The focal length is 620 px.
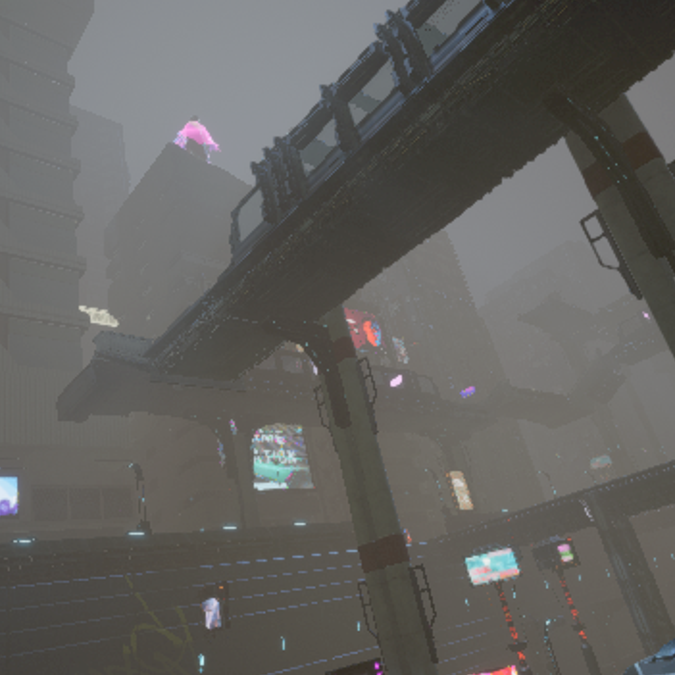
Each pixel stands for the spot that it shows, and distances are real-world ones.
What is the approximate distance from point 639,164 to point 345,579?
30536mm

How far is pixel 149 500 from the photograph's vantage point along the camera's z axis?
54.3 metres

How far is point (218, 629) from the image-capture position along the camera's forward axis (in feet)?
99.8

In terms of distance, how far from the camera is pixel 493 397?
6655cm

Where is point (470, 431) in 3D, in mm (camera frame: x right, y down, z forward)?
(13661, 9870, 64829)

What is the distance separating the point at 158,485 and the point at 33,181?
31.0 metres

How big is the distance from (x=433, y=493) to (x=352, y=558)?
34305mm

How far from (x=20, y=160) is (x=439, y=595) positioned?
5324 cm

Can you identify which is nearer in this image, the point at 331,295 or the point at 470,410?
the point at 331,295

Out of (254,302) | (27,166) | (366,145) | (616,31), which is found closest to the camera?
(616,31)

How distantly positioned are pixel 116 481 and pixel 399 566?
31.5 meters

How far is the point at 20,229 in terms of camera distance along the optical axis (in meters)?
53.8

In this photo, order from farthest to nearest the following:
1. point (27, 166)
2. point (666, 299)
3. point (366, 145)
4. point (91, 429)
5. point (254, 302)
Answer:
point (27, 166) → point (91, 429) → point (254, 302) → point (366, 145) → point (666, 299)

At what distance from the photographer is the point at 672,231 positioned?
1880 centimetres

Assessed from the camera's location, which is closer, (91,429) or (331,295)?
(331,295)

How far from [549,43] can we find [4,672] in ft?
101

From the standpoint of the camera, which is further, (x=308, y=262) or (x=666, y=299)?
(x=308, y=262)

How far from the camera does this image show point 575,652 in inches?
2105

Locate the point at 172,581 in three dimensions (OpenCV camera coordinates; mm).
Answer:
(-8806, 12921, 31840)

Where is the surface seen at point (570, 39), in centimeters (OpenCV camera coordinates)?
(625, -806, 1721)

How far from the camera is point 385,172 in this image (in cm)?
2035

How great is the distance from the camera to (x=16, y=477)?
43.0 metres

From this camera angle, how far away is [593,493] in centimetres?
4030
